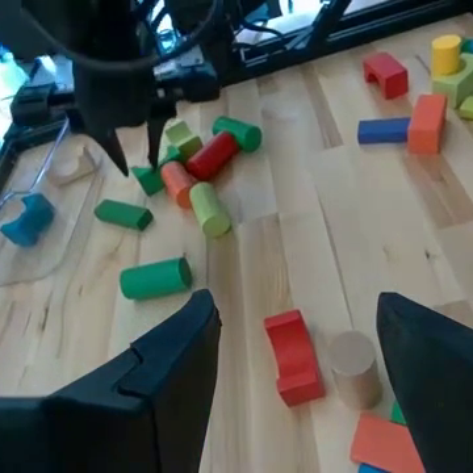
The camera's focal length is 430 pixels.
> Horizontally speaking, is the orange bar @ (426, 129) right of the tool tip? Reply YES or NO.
YES.
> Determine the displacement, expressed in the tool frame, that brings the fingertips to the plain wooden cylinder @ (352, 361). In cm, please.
Shift 4.6 cm right, 10.2 cm down and 12.1 cm forward.
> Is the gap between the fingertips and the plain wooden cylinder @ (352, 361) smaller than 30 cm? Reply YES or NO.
YES.
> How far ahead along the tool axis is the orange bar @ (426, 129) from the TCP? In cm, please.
Looks like 33.6 cm.
